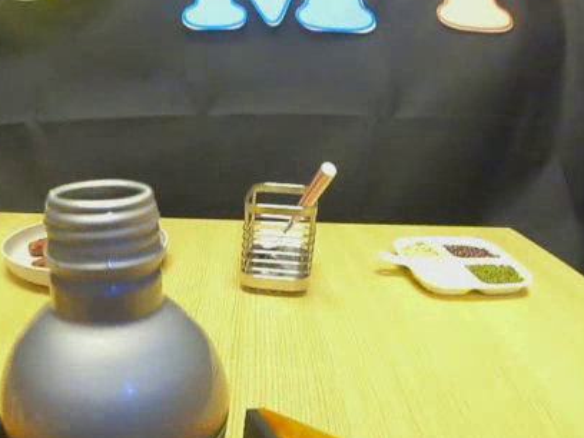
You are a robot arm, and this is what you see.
Out of the spot at pixel (173, 242) and the spot at pixel (464, 73), which one is the farther away? -> the spot at pixel (464, 73)
Could you check which is nearer to the camera, the spot at pixel (255, 30) or the spot at pixel (129, 368)? -> the spot at pixel (129, 368)
Length of the straight line joining the spot at pixel (86, 98) and the spot at pixel (173, 242) (meters)? -> about 0.373 m
